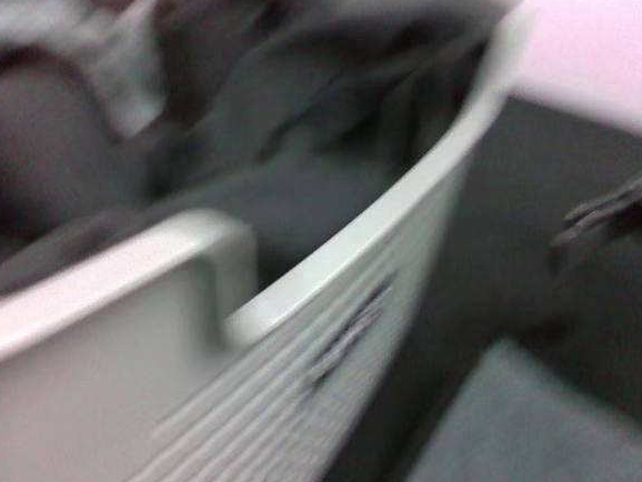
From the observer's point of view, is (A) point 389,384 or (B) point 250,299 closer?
(B) point 250,299

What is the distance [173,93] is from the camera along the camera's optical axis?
31.8 cm

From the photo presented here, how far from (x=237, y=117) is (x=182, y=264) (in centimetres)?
16.2

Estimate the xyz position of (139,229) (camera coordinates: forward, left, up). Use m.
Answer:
(0.145, 0.039, 0.002)

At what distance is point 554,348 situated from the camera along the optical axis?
438mm

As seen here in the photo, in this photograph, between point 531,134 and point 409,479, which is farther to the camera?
point 531,134

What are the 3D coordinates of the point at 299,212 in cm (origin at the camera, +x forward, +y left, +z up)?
(20.5, 0.7, 0.9)

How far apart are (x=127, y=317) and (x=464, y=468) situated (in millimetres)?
265

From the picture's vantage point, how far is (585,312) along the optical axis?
0.477m

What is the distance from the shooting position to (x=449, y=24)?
0.328 metres

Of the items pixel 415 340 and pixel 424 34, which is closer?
pixel 424 34

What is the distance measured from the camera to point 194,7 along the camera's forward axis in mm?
322

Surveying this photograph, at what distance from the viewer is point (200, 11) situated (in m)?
0.322

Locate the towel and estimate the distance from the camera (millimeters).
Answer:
[531,445], 363 millimeters

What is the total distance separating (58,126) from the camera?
0.205m

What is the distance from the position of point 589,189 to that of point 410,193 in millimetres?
471

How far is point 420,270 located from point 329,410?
10.1 cm

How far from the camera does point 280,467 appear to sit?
9.65 inches
